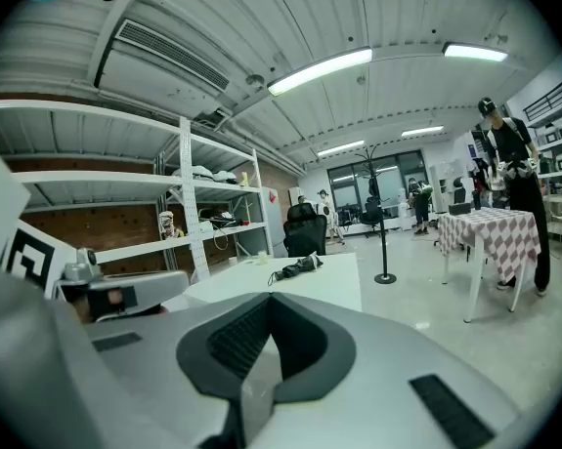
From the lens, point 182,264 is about 5 ft away.
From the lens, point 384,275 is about 6 ft away.
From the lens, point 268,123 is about 8 ft away.
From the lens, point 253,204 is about 7 ft away.
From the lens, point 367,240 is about 12 ft away.
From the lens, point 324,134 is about 10 ft away.
